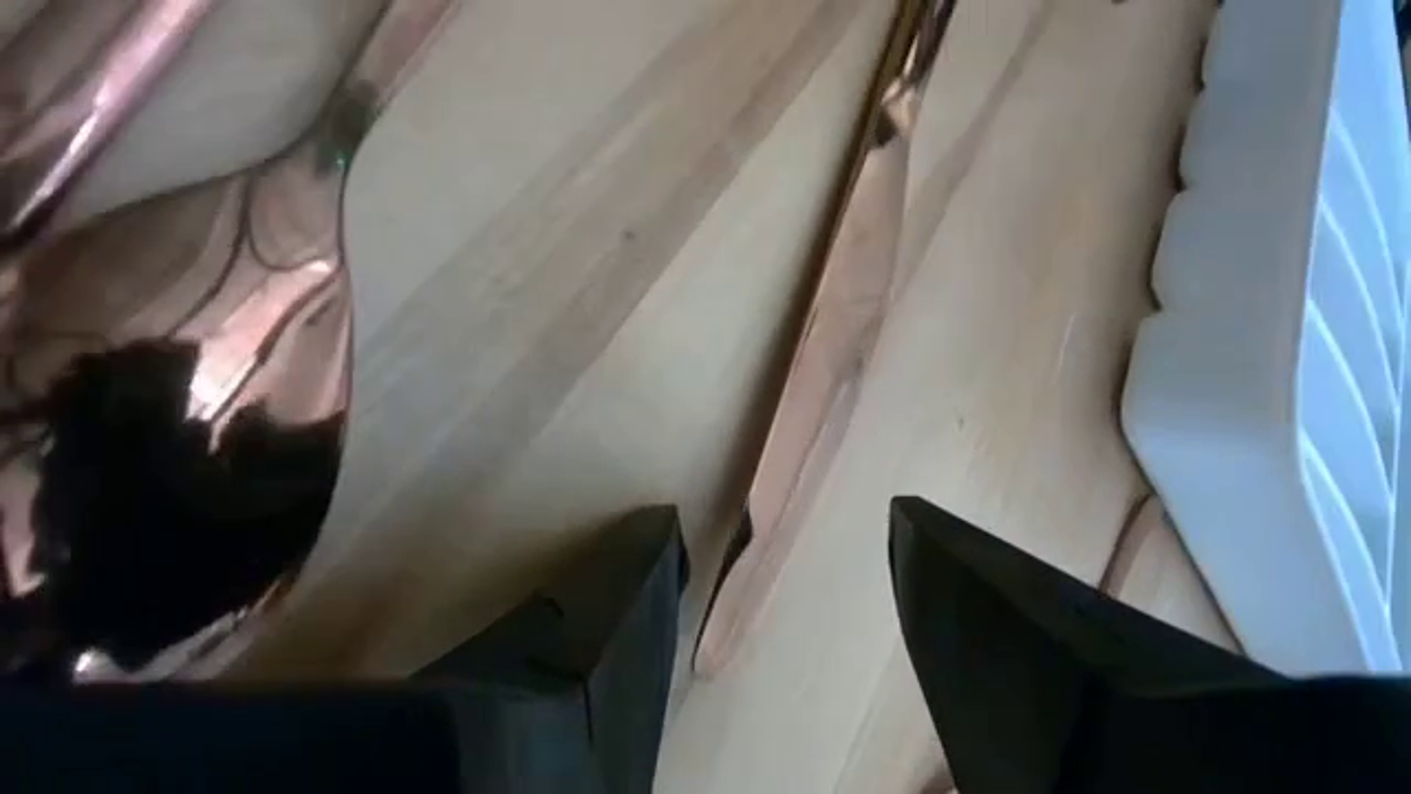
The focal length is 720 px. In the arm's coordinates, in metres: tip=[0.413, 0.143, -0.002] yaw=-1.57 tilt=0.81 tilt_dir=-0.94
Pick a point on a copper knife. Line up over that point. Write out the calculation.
Copper knife: at (821, 376)
Where the gripper would land: (747, 519)
Gap right in the picture ≈ 0.017 m
Gap up in the picture ≈ 0.024 m
Picture right, in the arm's axes = (cos(yaw), sin(yaw)) = (cos(-1.57), sin(-1.57)) = (0.001, -1.000)
Picture up, in the arm's axes = (-sin(yaw), cos(yaw)) = (1.000, 0.001)
Move = gap right * picture right + gap up * picture up = 0.017 * (0.001, -1.000) + 0.024 * (1.000, 0.001) = (0.024, -0.017) m
Target = tip + move = (0.413, 0.143) + (0.024, -0.017) = (0.437, 0.126) m
Distance to move = sqrt(0.024^2 + (-0.017)^2) = 0.029 m
Lined up already (within 0.02 m)? 0.029 >= 0.02, so no
